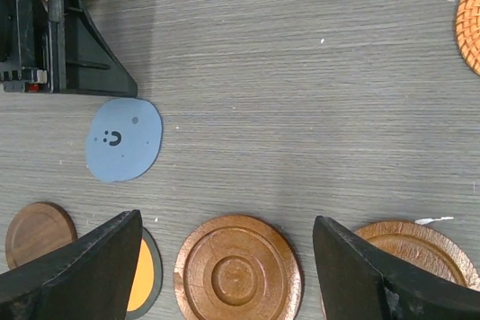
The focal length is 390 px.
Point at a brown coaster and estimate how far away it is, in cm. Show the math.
Position in the image: (235, 271)
Edges: (174, 282), (300, 282)
Apparent span = 300 - 174 = 126 px
Real span ~ 10.8 cm
Distance from the camera = focal length * real span / apparent span = 390 * 10.8 / 126 = 33.4 cm
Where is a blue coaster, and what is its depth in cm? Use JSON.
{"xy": [124, 137], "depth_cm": 37.4}
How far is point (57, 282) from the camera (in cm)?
8.2
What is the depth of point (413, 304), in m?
0.069
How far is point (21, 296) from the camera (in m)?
0.070
